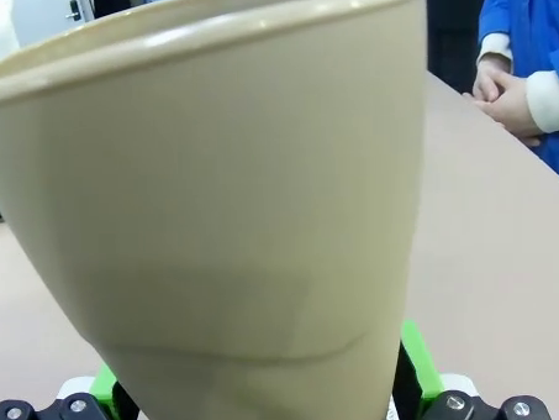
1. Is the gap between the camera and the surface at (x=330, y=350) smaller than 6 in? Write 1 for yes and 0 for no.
1
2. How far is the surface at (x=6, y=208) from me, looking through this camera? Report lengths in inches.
2.3
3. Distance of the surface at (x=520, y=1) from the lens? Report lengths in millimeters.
496
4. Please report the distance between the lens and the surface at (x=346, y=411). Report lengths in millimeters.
90
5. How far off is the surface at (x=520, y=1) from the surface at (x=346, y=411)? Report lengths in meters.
0.601
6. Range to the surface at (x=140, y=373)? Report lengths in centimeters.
7.9
